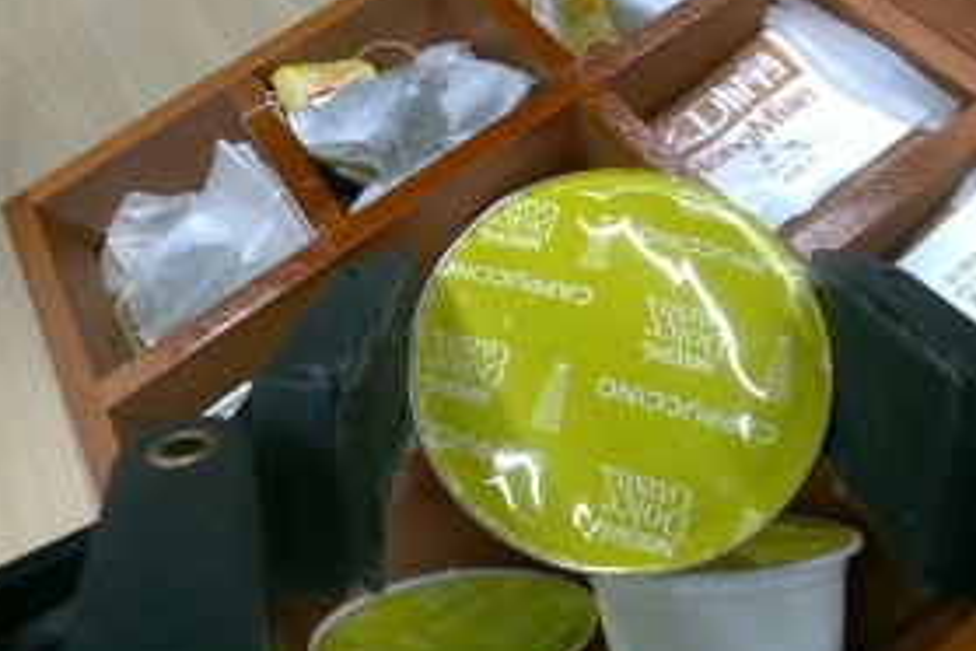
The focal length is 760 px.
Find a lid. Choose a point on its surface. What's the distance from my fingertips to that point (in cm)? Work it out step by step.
Where the fingertips would meet: pixel (604, 295), depth: about 11.2 cm
Lid: pixel (620, 344), depth: about 7.9 cm
Ahead = object depth - fingertip depth = 7.9 - 11.2 = -3.3 cm
Right of the fingertips: about -0.1 cm
Down from the fingertips: about 0.3 cm
Distance = sqrt(ahead^2 + right^2 + down^2) = sqrt((-3.3)^2 + (-0.1)^2 + 0.3^2) = 3.3 cm
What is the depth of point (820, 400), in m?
0.080
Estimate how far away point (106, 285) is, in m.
0.191
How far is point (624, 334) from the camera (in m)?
0.079
